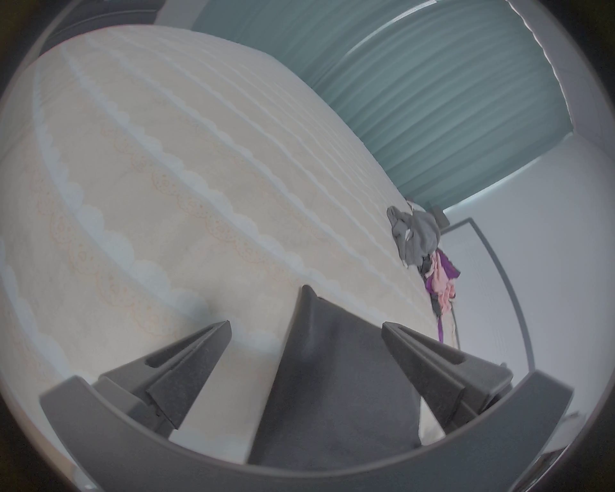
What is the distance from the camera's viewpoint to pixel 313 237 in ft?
0.63

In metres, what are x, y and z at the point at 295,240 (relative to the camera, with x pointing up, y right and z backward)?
(0.006, -0.012, -0.169)

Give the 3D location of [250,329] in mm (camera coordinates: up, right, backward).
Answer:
(-58, -39, -105)

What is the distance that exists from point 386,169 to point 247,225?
164.0 centimetres

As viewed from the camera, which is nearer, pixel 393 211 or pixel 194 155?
pixel 194 155

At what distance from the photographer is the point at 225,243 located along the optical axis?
11.8cm

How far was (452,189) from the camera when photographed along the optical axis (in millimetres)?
1266

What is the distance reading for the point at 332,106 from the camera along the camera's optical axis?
3.729 ft

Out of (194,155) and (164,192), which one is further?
(194,155)

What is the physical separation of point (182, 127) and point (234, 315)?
18.7cm

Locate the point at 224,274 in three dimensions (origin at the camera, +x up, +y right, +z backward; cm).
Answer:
(-2.0, -5.8, -10.9)

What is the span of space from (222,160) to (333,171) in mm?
236

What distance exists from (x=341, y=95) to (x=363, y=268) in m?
1.52

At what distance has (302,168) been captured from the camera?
0.24 m

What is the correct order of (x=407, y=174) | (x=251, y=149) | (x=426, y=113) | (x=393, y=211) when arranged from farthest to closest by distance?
1. (x=407, y=174)
2. (x=426, y=113)
3. (x=393, y=211)
4. (x=251, y=149)

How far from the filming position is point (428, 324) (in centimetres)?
39.1

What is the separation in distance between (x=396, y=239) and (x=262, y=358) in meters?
0.45

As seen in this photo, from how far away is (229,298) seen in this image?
10.5 cm

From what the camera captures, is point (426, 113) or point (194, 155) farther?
point (426, 113)

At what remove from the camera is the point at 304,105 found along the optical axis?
439 millimetres

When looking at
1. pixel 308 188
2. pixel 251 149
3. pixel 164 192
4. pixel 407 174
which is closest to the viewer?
pixel 164 192

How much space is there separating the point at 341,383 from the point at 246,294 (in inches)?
4.54

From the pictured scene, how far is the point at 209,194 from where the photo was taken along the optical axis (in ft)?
0.40
